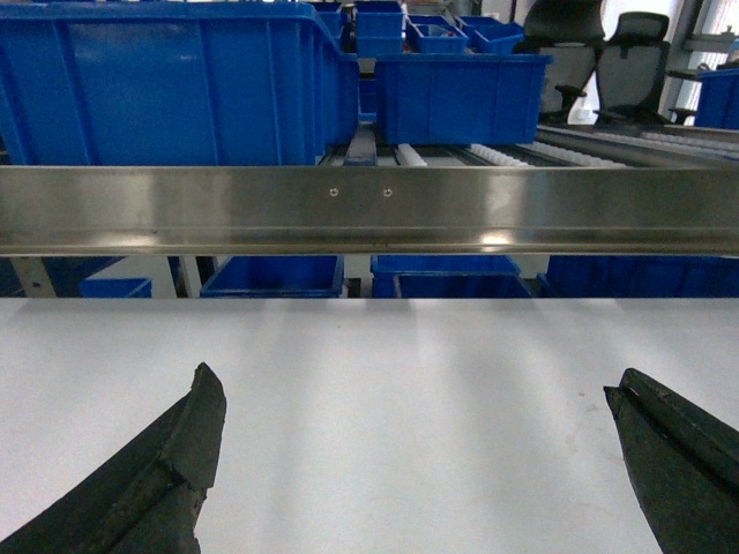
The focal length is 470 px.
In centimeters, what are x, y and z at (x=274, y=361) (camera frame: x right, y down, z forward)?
(-11.5, 8.1, 50.4)

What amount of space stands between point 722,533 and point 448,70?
38.63 inches

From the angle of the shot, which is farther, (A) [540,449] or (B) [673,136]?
(B) [673,136]

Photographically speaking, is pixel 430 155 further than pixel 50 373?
Yes

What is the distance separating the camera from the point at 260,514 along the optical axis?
0.351m

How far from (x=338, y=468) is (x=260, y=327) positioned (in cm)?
22.6

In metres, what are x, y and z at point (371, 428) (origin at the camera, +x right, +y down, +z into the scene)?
(-0.009, 0.129, 0.425)

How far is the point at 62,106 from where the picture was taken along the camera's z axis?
0.476 metres

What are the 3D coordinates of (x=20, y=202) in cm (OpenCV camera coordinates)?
(-38.8, -9.1, 50.0)

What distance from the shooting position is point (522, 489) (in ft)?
1.222

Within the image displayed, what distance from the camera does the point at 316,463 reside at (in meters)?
0.392

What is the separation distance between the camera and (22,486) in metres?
0.371

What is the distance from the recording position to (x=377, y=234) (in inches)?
20.87

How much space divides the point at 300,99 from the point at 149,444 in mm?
461

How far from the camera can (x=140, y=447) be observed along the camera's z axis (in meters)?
0.076

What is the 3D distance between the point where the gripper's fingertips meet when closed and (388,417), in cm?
35.3

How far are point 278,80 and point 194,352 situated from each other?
0.993 ft

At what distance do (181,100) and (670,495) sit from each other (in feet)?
1.696

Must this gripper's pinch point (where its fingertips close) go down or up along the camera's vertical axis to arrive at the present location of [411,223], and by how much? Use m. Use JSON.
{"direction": "up", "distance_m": 0.094}

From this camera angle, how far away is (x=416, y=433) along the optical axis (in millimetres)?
422

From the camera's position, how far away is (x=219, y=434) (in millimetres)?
97

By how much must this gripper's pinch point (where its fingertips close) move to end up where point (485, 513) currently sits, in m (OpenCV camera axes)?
(0.071, 0.150, 0.255)

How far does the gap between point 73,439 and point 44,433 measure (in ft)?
0.100

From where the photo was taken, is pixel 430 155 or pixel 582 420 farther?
pixel 430 155

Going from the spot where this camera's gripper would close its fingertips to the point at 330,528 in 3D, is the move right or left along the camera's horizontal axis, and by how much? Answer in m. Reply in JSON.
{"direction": "left", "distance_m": 0.046}

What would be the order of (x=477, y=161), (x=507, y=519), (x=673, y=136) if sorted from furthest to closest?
(x=673, y=136) > (x=477, y=161) > (x=507, y=519)

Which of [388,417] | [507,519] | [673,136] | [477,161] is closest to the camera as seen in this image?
[507,519]
